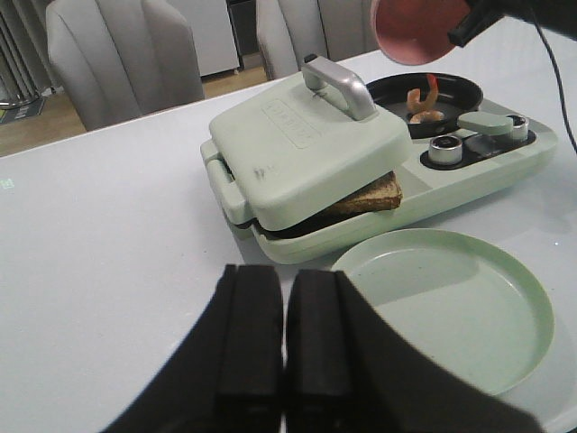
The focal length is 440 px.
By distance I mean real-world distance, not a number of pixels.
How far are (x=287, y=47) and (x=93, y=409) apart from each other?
117.2 centimetres

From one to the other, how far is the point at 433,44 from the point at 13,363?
0.538m

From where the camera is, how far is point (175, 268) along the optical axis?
1.608 feet

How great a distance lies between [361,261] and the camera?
0.436 meters

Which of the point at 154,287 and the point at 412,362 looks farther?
the point at 154,287

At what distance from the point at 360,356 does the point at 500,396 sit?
0.296 metres

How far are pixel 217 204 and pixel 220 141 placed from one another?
96mm

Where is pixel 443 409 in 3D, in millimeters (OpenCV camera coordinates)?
(22, 30, 63)

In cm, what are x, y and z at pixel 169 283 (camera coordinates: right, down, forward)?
(-12.8, 9.3, 47.2)

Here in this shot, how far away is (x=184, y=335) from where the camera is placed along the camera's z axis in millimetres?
411

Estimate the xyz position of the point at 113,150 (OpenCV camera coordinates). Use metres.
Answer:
(-0.306, -0.080, 0.773)

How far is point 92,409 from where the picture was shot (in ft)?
1.188

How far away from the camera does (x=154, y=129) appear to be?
0.824 meters

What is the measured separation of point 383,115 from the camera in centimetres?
42.4

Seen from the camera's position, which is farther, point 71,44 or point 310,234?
point 71,44

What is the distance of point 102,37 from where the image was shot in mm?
1561

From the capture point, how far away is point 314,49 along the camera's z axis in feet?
4.628

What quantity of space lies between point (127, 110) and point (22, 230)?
45.24 inches

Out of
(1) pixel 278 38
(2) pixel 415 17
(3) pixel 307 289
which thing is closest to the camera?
(3) pixel 307 289

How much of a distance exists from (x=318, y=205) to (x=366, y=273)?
0.289 feet

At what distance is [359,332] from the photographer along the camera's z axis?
3.33 inches

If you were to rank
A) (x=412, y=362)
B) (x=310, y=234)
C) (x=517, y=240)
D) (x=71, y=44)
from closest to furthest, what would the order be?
(x=412, y=362) < (x=310, y=234) < (x=517, y=240) < (x=71, y=44)

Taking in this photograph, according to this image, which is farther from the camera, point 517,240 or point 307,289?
point 517,240
